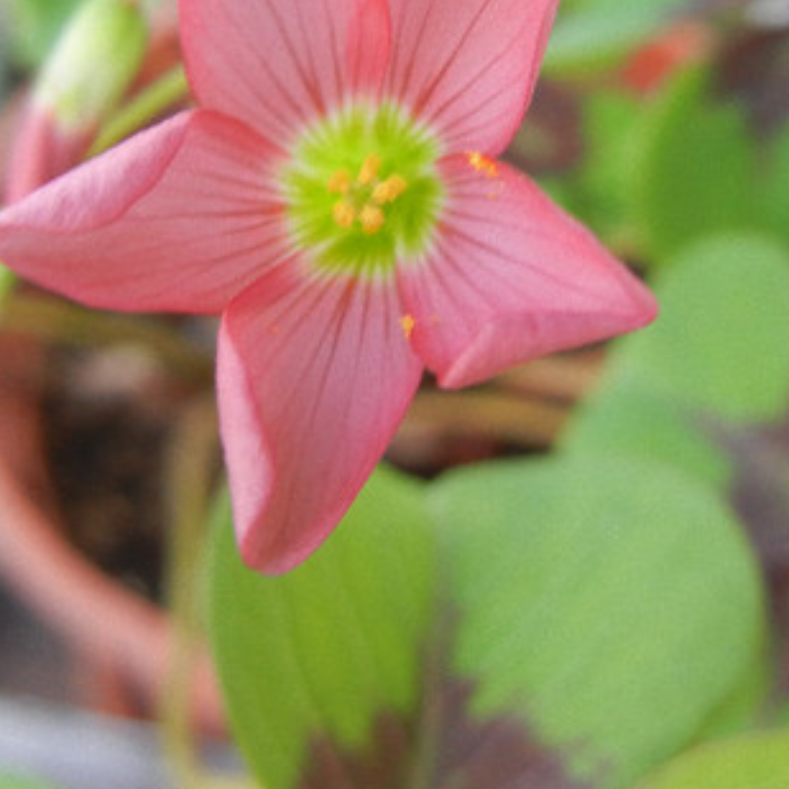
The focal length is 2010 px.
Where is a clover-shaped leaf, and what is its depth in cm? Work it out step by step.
Location: (486, 660)
Opposite edges: (236, 731), (757, 578)
Size in pixels = √((757 − 236)² + (731 − 578)²) = 543 px
Physical size ≈ 2.3 cm
Distance = focal length × physical size / size in pixels = 2010 × 2.3 / 543 = 8.5 cm
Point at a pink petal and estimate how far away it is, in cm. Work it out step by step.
Location: (307, 404)
Opposite edges: (271, 570), (335, 277)
Size in pixels = √((335 − 271)² + (570 − 277)²) = 300 px
Physical size ≈ 1.1 cm
Distance = focal length × physical size / size in pixels = 2010 × 1.1 / 300 = 7.4 cm
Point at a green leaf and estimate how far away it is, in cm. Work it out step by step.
Location: (596, 603)
Opposite edges: (458, 471), (708, 716)
Size in pixels = √((708 − 458)² + (716 − 471)²) = 350 px
Physical size ≈ 1.5 cm
Distance = focal length × physical size / size in pixels = 2010 × 1.5 / 350 = 8.6 cm
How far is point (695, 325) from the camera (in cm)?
11.1
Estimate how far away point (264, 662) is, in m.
0.080
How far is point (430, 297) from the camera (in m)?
0.081
